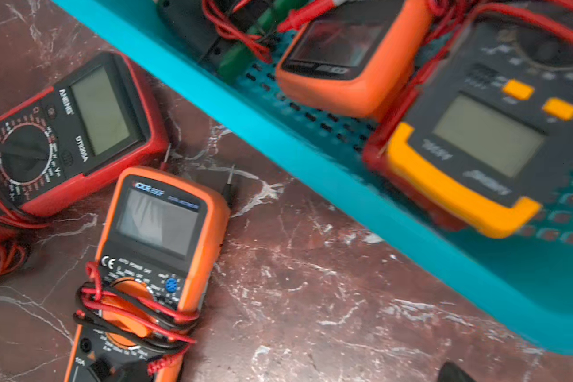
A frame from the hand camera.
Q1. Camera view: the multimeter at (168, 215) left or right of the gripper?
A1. left

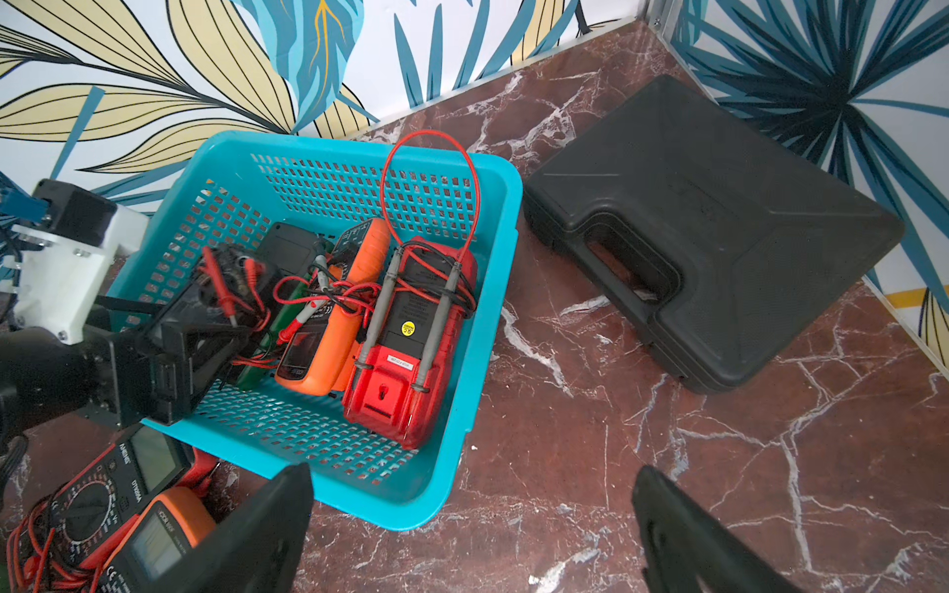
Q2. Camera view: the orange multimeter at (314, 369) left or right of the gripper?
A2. left

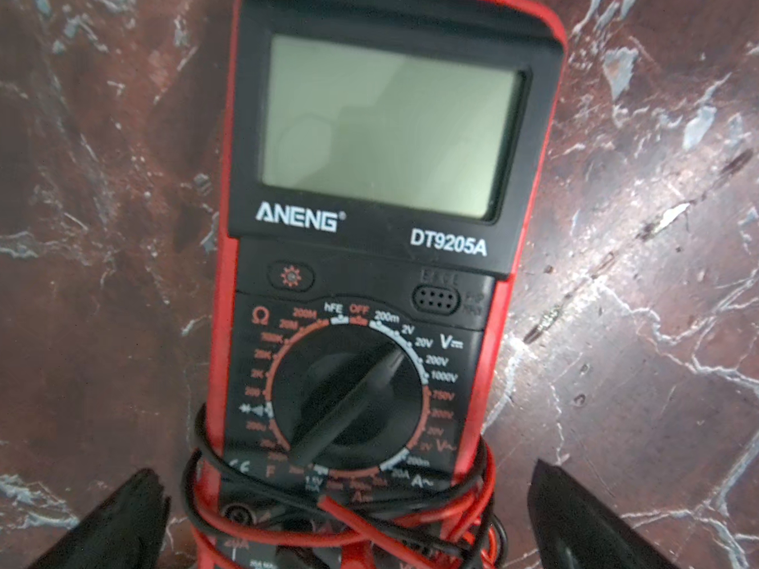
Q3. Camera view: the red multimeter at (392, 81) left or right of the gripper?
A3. right

